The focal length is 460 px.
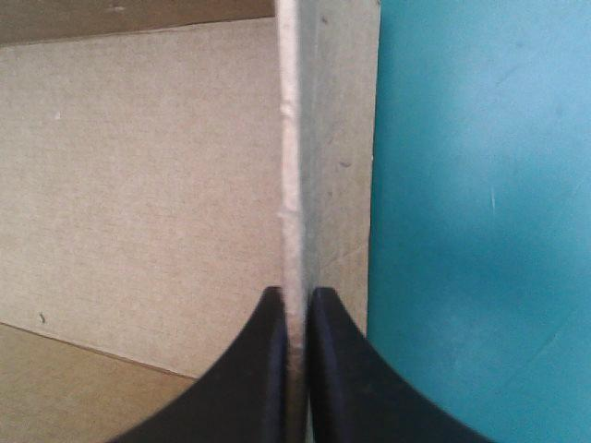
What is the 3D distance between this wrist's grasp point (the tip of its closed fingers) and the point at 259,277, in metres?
0.091

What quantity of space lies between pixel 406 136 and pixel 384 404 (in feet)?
0.440

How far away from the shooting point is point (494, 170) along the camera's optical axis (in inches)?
6.82

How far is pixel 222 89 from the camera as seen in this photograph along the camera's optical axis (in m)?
0.201

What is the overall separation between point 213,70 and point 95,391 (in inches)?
6.66

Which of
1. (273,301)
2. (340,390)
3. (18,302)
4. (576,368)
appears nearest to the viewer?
(340,390)

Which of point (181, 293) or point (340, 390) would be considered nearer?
point (340, 390)

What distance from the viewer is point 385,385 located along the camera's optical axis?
0.247 ft

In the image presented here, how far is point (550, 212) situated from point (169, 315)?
0.183m

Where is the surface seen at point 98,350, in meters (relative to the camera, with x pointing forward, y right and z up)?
(0.265, -0.113, -0.086)

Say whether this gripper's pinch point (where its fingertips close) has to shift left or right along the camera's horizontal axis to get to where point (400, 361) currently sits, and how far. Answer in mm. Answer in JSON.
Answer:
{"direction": "right", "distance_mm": 43}

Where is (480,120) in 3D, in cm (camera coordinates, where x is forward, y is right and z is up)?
(17.4, 7.1, 3.0)

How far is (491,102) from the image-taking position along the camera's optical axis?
0.565 ft

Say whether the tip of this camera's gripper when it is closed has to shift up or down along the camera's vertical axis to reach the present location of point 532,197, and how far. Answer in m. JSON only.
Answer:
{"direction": "up", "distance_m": 0.033}

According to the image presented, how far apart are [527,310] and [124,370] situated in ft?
0.659

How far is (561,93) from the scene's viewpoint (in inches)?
6.38

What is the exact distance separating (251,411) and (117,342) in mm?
219

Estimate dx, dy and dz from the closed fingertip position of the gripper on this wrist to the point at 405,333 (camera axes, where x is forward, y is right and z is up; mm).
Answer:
(69, 45, -24)

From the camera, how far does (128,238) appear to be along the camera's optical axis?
0.797 feet

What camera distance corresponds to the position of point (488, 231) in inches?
6.90

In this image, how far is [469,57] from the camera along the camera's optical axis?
0.573ft

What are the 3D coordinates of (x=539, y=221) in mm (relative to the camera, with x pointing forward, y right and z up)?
(167, 89, -8)

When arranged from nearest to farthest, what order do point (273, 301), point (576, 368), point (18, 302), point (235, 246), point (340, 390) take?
point (340, 390)
point (273, 301)
point (576, 368)
point (235, 246)
point (18, 302)

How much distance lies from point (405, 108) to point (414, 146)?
16 mm

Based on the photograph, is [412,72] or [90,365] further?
[90,365]

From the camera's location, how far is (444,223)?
0.597 feet

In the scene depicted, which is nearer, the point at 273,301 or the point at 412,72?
the point at 273,301
